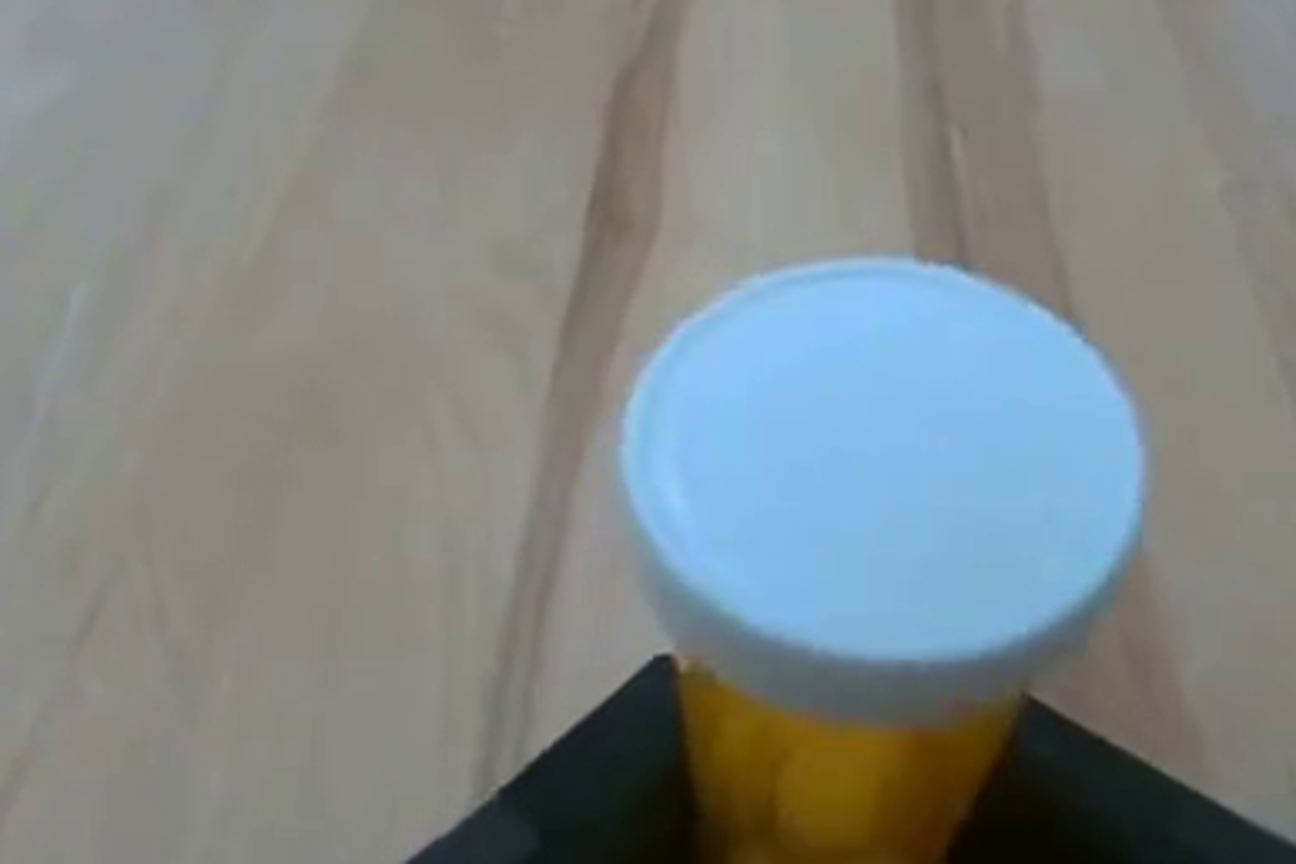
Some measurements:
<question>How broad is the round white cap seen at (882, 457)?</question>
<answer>2.6 centimeters wide.</answer>
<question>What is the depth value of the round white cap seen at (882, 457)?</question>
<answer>I'd say 5.5 centimeters.</answer>
